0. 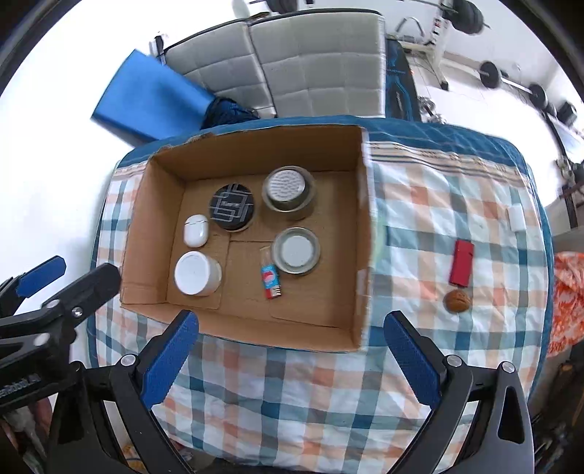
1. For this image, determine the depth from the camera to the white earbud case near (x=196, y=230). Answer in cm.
34.3 centimeters
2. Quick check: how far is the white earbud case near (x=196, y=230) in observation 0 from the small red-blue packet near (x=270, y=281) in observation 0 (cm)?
14.8 centimeters
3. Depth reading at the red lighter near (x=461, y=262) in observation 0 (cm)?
26.3 centimeters
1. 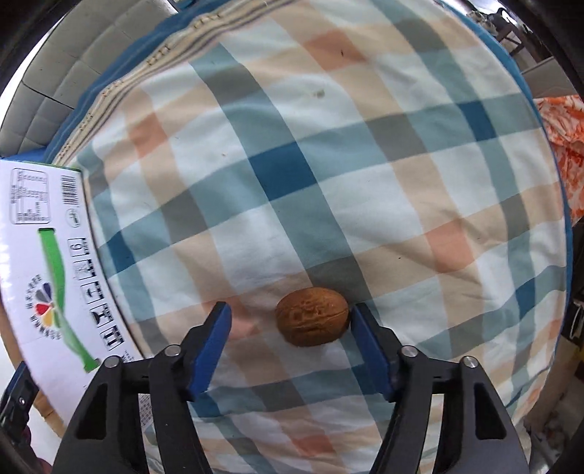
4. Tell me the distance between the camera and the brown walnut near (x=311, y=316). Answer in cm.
10.8 centimeters
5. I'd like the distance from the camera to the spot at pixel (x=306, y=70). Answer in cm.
10.8 centimeters
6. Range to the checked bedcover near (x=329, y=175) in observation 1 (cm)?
11.8 centimeters
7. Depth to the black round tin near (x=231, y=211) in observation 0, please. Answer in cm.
32.9 centimeters
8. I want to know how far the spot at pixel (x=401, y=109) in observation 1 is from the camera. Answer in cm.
10.6 centimeters
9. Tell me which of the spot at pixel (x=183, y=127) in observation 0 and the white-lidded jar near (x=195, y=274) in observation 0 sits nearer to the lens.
The white-lidded jar near (x=195, y=274) in observation 0
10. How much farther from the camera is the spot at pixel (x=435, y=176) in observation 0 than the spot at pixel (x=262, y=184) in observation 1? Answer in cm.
16.9 centimeters
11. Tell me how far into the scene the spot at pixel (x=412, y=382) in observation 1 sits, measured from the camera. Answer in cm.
5.5 centimeters
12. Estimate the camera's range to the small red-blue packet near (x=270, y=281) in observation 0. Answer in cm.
31.4 centimeters
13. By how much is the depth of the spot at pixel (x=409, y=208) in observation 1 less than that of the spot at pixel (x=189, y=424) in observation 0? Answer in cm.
18.8 centimeters
